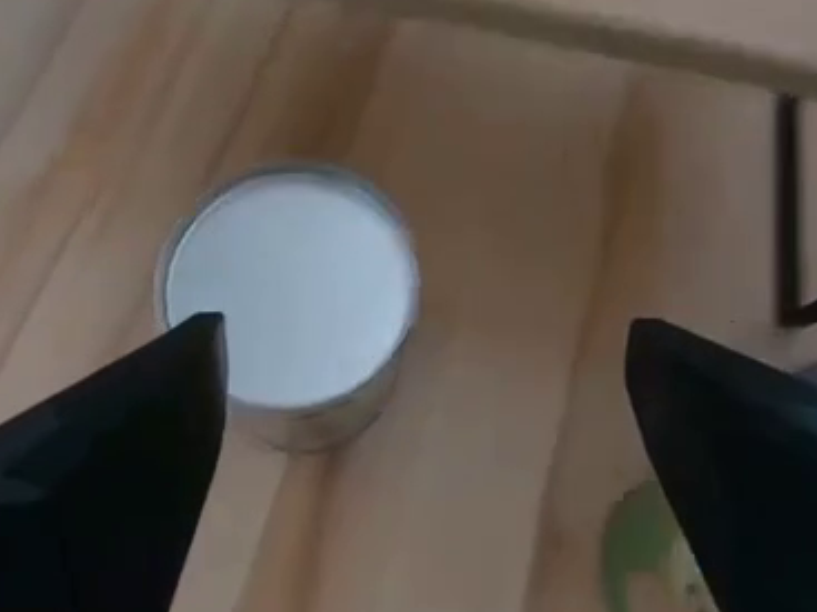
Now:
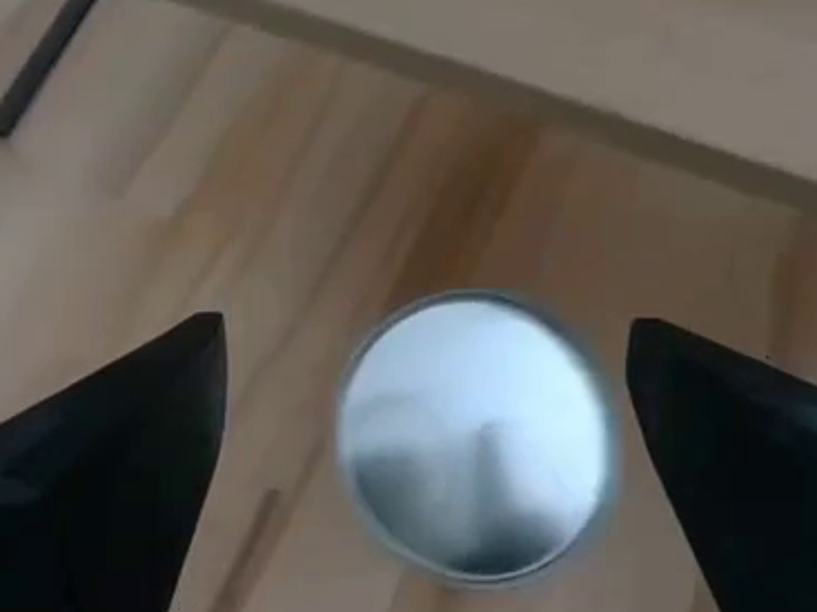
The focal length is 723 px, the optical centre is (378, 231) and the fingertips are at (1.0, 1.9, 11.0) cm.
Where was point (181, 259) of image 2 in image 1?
[51, 217]
